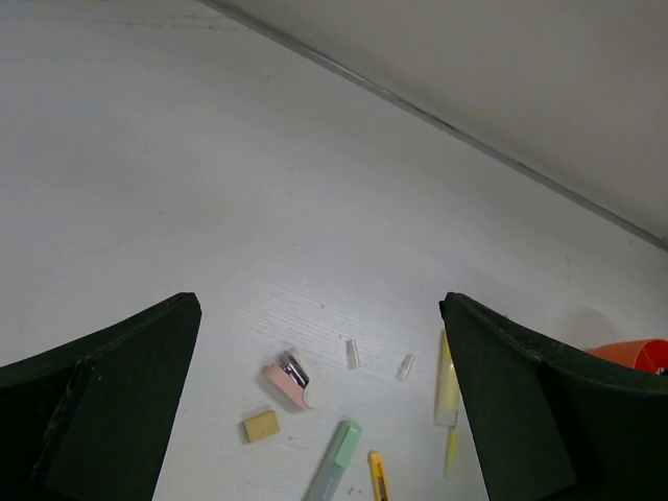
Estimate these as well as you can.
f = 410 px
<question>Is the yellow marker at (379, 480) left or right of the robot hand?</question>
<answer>right</answer>
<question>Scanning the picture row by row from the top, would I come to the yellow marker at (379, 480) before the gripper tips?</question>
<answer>no</answer>
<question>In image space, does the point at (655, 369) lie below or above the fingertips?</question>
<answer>below</answer>
